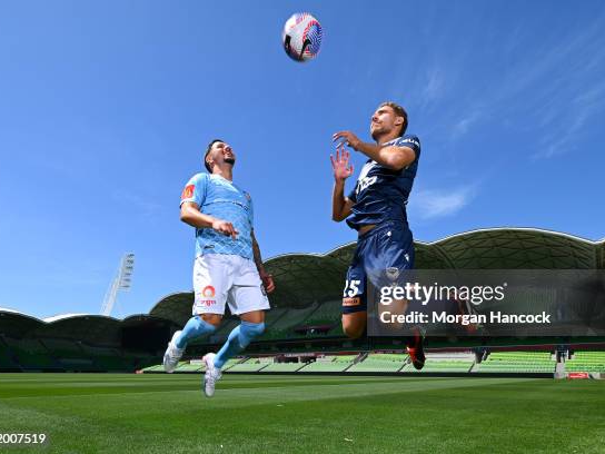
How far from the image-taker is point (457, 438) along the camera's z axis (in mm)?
6178

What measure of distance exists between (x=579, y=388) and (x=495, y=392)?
6312mm

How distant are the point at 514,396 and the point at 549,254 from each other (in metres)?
47.5

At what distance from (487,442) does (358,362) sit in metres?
59.6

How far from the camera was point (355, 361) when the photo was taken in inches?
2533

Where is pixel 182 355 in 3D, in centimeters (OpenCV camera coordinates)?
(-92, 99, 379)

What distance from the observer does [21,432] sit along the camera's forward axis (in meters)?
5.84

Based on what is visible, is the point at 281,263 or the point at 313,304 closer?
the point at 281,263

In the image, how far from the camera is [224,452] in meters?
4.90

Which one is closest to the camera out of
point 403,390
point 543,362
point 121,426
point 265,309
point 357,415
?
point 265,309

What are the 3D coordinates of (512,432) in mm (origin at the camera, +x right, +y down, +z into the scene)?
(2924, 2863, 6836)

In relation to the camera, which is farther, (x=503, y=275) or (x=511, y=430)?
(x=503, y=275)

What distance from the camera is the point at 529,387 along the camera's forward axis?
23022 mm

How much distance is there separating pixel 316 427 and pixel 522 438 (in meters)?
2.74

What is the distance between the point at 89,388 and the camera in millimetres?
20294

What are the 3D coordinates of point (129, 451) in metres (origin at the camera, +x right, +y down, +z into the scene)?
(-1.71, 2.22, 4.88)

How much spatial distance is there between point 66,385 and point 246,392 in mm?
12488

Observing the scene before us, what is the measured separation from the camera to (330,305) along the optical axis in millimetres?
72348

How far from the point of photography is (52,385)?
931 inches

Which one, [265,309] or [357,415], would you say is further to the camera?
[357,415]

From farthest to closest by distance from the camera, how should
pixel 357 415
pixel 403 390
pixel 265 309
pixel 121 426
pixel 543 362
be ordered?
pixel 543 362 > pixel 403 390 > pixel 357 415 > pixel 121 426 > pixel 265 309

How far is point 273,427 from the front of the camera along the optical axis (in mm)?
7112

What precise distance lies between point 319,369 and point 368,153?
62093 mm
